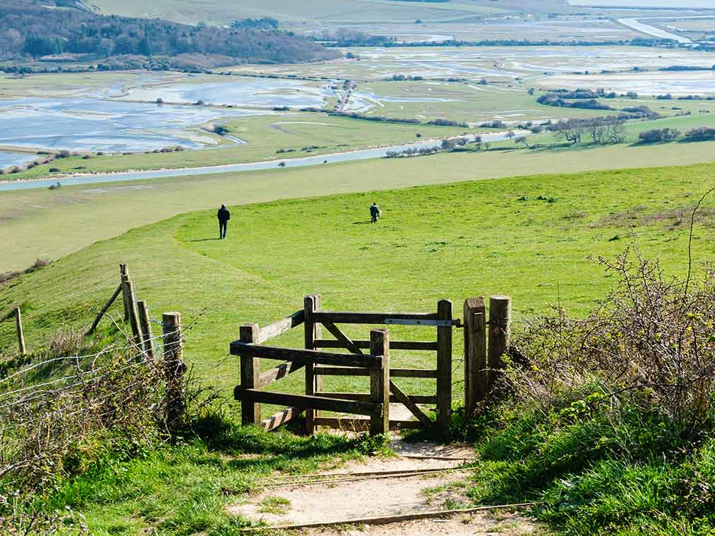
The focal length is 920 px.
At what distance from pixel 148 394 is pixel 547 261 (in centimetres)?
2017

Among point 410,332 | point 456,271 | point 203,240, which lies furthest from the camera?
point 203,240

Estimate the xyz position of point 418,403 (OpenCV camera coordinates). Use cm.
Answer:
(93, 204, 1420)

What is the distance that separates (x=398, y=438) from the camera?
12.9 m

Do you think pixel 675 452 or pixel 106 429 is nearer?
pixel 675 452

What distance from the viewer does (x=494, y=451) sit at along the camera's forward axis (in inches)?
439

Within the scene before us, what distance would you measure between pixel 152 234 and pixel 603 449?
36776 millimetres

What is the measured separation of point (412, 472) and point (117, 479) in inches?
131

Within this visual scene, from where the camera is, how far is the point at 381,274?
29577 mm

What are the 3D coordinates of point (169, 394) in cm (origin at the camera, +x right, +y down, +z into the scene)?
(-236, 159, 1173)

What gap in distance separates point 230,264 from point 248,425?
2120 centimetres

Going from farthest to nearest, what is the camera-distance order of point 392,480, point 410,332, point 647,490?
point 410,332
point 392,480
point 647,490

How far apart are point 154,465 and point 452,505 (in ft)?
11.3

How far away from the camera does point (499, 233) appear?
123ft

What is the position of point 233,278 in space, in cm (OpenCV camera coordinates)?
(-382, 33, 2856)

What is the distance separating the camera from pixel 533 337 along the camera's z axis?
12.9 meters

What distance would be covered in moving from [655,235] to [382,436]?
2345 centimetres

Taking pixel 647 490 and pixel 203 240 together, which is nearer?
pixel 647 490

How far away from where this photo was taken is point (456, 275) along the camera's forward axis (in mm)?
28398

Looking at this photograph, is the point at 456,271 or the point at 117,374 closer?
the point at 117,374

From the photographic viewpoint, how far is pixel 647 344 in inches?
384

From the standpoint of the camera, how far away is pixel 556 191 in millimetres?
49054

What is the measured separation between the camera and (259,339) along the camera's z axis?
1253cm
